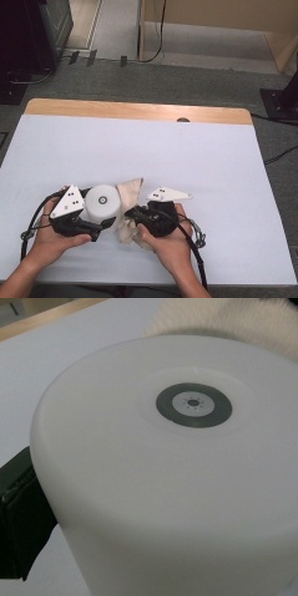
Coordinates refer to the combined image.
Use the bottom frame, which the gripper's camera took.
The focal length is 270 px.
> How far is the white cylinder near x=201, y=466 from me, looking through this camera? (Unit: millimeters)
About 56 millimeters.
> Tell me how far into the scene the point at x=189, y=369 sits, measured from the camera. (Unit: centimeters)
Maybe 7.9 centimeters.
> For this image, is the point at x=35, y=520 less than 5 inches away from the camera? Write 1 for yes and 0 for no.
1
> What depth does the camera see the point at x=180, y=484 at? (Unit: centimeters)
Somewhere near 5.3 centimeters.
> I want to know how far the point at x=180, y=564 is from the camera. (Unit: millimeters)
49 millimeters from the camera.
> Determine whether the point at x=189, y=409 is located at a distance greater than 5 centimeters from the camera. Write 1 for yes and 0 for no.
1
